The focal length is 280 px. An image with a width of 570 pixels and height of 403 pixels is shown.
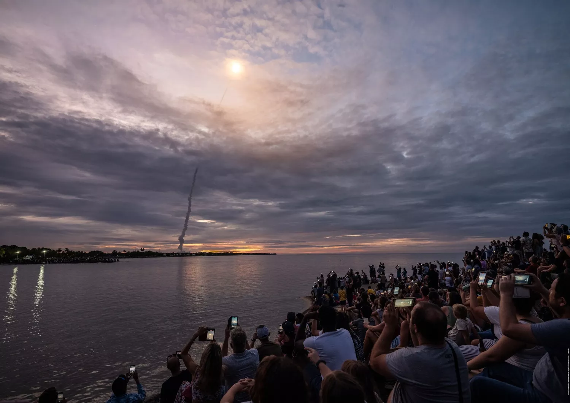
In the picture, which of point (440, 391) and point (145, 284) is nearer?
point (440, 391)

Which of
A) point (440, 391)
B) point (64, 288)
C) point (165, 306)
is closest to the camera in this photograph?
point (440, 391)

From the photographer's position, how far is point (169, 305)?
3634 cm

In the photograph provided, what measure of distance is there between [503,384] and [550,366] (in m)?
0.44

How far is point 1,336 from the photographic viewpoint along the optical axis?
23594 millimetres

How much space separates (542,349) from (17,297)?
2602 inches

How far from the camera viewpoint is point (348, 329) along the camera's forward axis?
5.73 meters

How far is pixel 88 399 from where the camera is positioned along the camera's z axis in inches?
483

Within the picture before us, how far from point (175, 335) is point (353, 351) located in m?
22.8

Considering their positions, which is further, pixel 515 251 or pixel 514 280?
pixel 515 251

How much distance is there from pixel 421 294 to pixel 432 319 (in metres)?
7.02

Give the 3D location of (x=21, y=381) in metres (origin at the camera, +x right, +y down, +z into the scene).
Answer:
(-14.15, 9.69, 14.78)

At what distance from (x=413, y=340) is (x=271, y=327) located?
23.3 meters

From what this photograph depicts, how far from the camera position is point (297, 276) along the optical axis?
262ft

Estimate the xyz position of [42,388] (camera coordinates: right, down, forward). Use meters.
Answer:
(-12.14, 9.37, 13.77)

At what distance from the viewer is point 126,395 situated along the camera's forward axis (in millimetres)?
6973

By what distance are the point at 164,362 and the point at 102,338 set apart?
9.52 meters

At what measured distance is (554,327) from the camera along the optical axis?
2.42m

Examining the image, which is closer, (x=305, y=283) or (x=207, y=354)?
(x=207, y=354)

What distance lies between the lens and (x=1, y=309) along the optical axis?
35.9 m

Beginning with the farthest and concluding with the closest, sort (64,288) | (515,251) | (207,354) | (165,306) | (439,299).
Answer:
1. (64,288)
2. (165,306)
3. (515,251)
4. (439,299)
5. (207,354)

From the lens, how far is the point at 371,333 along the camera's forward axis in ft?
14.3

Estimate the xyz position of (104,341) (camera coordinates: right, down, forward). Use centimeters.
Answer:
(-1408, 1092, 2145)
